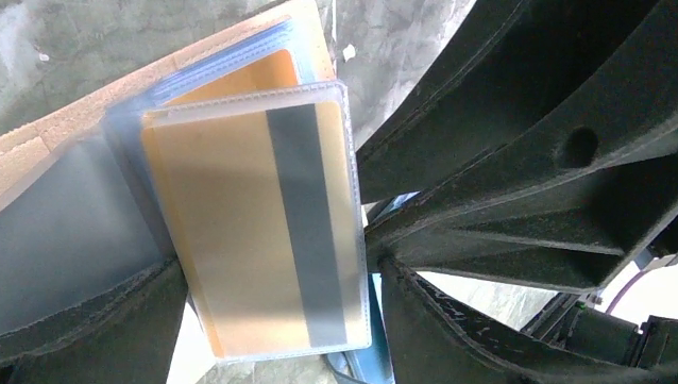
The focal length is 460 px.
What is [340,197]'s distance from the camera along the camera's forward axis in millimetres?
126

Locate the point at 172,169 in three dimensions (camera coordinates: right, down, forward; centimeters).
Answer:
(-4.4, -0.6, 11.9)

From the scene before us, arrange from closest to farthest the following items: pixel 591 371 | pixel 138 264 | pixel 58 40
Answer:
1. pixel 591 371
2. pixel 58 40
3. pixel 138 264

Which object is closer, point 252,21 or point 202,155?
point 202,155

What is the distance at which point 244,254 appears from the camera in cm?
13.1

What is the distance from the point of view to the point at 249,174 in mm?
121

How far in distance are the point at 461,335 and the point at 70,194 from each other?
0.105 meters

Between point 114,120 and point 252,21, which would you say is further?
point 252,21

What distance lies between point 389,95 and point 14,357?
0.182 meters

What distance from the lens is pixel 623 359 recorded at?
470mm

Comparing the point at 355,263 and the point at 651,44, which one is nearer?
the point at 651,44

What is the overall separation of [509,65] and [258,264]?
89mm

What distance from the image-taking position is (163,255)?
14.3cm

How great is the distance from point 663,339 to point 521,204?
43.5 centimetres

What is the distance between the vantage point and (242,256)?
131 millimetres

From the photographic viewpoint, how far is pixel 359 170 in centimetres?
15.5

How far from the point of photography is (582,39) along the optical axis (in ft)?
0.412

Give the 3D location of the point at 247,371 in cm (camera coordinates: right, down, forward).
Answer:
(-3.8, 7.4, 18.4)

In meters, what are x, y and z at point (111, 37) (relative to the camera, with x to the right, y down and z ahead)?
(-0.061, -0.042, 0.120)

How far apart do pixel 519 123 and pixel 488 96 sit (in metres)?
0.018

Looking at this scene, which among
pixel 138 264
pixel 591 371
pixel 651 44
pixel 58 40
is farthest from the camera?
pixel 138 264

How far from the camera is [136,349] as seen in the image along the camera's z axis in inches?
4.00

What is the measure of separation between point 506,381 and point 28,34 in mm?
124
